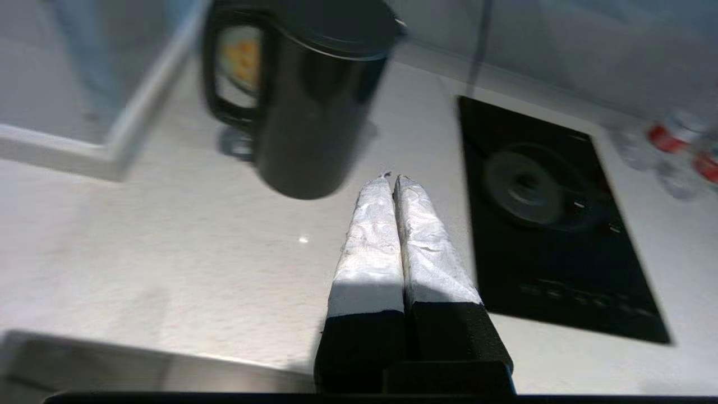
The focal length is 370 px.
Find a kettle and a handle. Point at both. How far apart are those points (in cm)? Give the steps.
Kettle: at (295, 52), depth ≈ 32.4 cm
Handle: at (228, 17), depth ≈ 31.5 cm
Offset across the image ≈ 6.3 cm
Depth offset = 32.4 − 31.5 = 0.9 cm
Straight-line distance = √(offset across the image² + depth offset²) = √(6.3² + 0.9²) = 6.4 cm
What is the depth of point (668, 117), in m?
0.665
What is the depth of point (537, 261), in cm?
53.3
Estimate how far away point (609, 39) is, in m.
0.662
